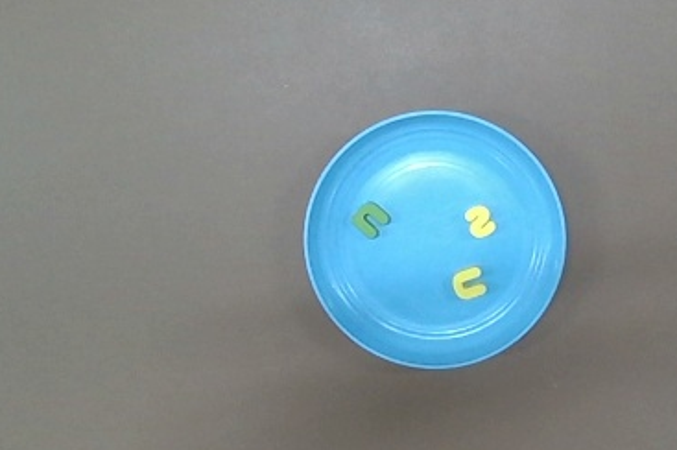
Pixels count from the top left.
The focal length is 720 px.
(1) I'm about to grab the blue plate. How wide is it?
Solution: Close to 19.8 cm.
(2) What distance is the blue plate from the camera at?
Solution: 56.3 cm.
